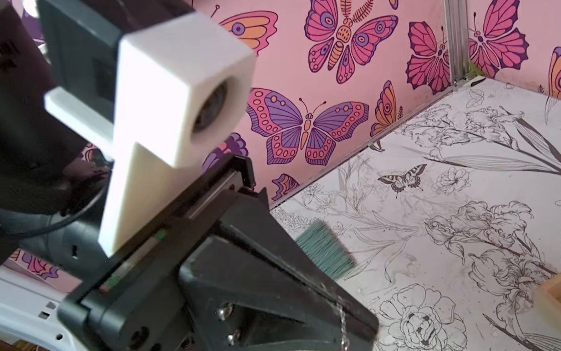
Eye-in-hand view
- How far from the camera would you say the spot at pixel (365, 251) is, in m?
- Approx. 0.475 m.
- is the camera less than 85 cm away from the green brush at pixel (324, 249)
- Yes.
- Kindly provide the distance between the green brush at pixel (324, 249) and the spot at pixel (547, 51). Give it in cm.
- Approx. 53.0 cm.
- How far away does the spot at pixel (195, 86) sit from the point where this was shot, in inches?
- Approx. 3.2 in.
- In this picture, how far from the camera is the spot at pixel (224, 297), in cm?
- Approx. 11.9 cm.
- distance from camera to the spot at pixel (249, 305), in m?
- Approx. 0.119 m.
